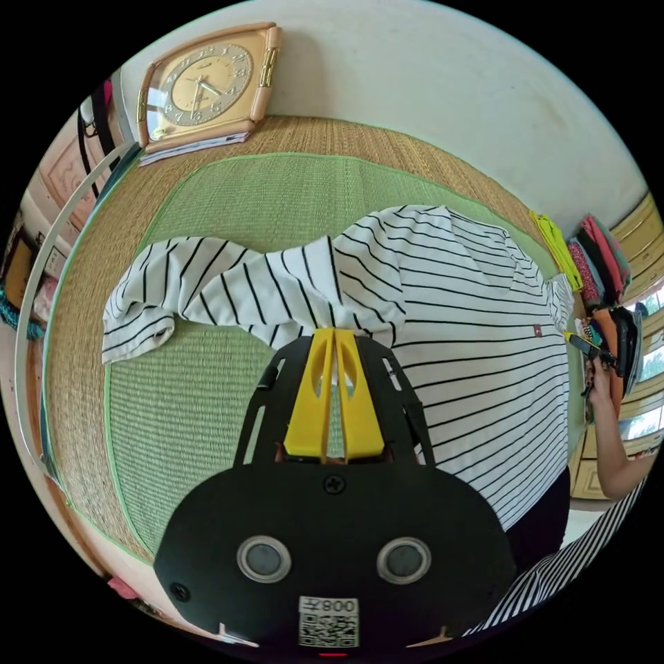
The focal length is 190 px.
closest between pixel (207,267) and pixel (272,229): Pixel (207,267)
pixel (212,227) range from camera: 17 centimeters
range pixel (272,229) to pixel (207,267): 8 centimeters
